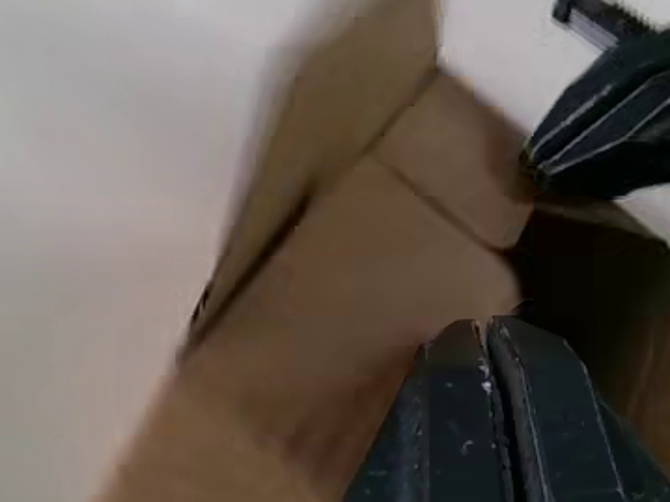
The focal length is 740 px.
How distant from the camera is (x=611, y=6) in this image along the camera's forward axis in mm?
200

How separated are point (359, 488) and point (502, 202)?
85 mm

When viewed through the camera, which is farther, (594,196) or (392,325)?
(594,196)

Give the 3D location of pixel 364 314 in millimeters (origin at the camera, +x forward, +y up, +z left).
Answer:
(105, -9, -4)

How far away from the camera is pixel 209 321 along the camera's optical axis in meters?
0.096

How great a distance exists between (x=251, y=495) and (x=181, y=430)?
13mm

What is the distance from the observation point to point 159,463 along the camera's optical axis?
0.103 metres

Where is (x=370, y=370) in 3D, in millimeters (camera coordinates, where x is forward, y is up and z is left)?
(99, -16, -5)

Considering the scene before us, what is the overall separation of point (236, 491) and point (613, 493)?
0.057 metres

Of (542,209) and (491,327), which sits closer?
(491,327)

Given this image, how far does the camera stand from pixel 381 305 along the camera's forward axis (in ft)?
0.353

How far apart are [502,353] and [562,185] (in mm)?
71

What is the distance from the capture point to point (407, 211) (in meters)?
0.122

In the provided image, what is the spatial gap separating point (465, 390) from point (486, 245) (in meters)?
0.059

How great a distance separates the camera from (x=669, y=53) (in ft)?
0.501

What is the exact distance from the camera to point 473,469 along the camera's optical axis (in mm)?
61

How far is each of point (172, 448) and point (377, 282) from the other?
0.037 m

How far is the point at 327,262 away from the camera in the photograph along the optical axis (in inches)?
4.26

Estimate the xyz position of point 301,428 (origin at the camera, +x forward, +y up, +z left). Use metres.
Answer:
(0.093, -0.022, 0.004)

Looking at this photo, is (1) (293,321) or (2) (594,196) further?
(2) (594,196)

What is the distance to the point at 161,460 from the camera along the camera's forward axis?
103mm
